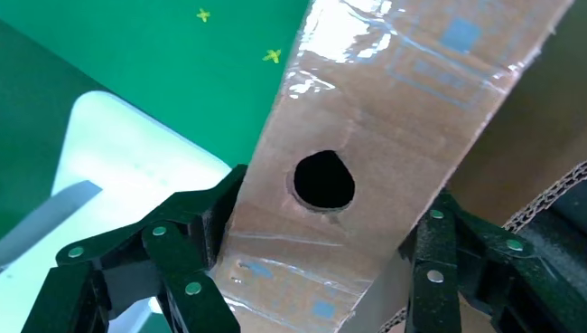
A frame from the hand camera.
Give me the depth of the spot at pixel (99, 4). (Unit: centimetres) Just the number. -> 35.4
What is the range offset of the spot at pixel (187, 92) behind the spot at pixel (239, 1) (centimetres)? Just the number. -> 5.7
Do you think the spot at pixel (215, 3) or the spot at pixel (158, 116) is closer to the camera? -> spot at pixel (215, 3)
